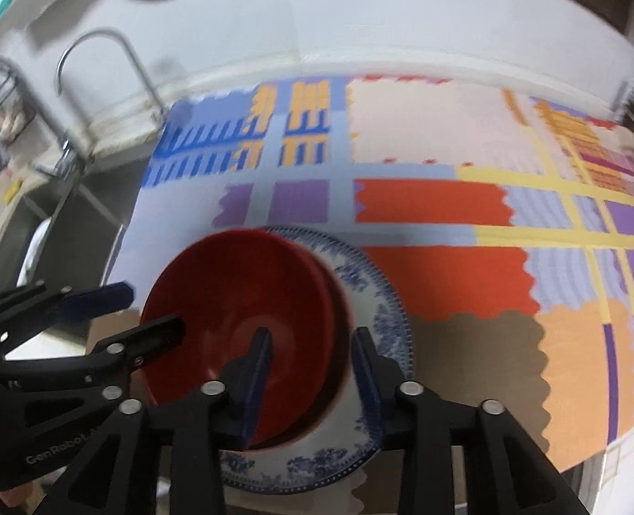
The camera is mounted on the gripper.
Using depth, how far is pixel 231,375 from pixel 332,98?
A) 1803 mm B) 856 mm C) 406 mm
-> C
Which is further off, pixel 117,287 or pixel 447,410?
A) pixel 447,410 B) pixel 117,287
-> B
how far between pixel 117,287 and pixel 285,184
A) 1182 mm B) 375 mm C) 211 mm D) 666 mm
-> C
